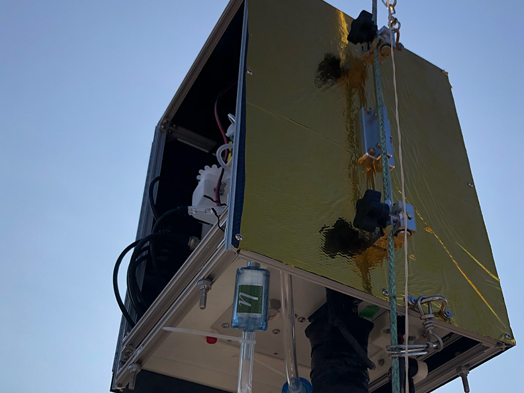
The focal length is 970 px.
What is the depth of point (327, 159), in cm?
105.3
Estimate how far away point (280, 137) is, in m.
1.03
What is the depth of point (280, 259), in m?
0.94
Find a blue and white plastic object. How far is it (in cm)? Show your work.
Pixel: (251, 298)
Endpoints: (249, 331), (253, 261)
Apparent size = √((253 − 249)² + (331 − 261)²) = 70 px
Actual size ≈ 7.1 cm
Distance = focal length × actual size / apparent size = 970 × 7.1 / 70 = 98.4 cm
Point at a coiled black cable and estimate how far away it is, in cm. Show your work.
Pixel: (133, 265)
Endpoints: (122, 314), (168, 210)
Apparent size = √((168 − 122)² + (314 − 210)²) = 114 px
Actual size ≈ 14.3 cm
Distance = focal length × actual size / apparent size = 970 × 14.3 / 114 = 121.7 cm
